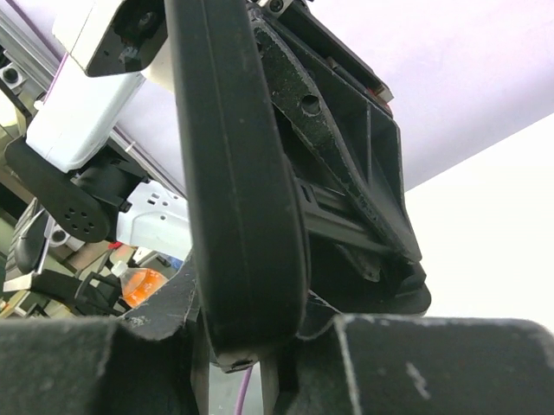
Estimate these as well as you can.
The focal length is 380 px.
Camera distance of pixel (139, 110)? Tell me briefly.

Pixel (139, 110) sits 65.8cm from the camera.

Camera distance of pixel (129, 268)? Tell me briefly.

Pixel (129, 268) sits 73.8cm from the camera.

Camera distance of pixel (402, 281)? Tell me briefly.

Pixel (402, 281) sits 18.2cm from the camera.

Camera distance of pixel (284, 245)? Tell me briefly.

Pixel (284, 245) sits 6.1cm from the camera.

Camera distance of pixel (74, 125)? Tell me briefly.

Pixel (74, 125) sits 31.0cm from the camera.

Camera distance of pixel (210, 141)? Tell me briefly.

Pixel (210, 141) sits 6.3cm from the camera.

